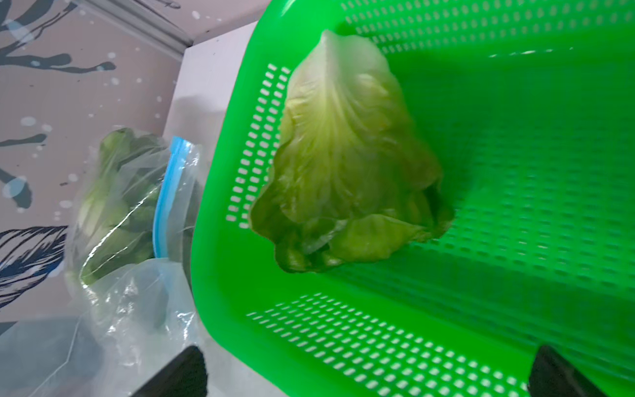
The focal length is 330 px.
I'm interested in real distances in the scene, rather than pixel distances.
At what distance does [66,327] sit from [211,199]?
0.456 meters

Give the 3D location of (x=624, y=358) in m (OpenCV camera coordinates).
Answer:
(0.166, 0.081, 0.161)

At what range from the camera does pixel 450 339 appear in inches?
8.11

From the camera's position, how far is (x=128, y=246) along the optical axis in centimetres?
37.2

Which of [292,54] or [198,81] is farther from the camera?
[198,81]

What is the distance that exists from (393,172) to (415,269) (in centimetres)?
9.2

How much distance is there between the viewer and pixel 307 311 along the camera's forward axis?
0.792 feet

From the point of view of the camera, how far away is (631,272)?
0.163 m

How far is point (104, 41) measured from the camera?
579 mm

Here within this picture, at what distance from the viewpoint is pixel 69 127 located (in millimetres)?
559

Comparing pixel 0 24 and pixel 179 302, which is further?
pixel 0 24

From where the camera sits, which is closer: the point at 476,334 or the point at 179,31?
the point at 476,334

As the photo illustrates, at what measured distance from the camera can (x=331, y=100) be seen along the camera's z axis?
0.702 feet

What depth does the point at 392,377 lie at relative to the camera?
17.3 cm

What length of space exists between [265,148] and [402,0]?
155mm

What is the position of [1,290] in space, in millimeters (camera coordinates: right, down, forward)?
(-422, 113, 524)

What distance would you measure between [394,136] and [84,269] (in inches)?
13.11

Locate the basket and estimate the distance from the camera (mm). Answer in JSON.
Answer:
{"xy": [605, 37], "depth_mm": 182}
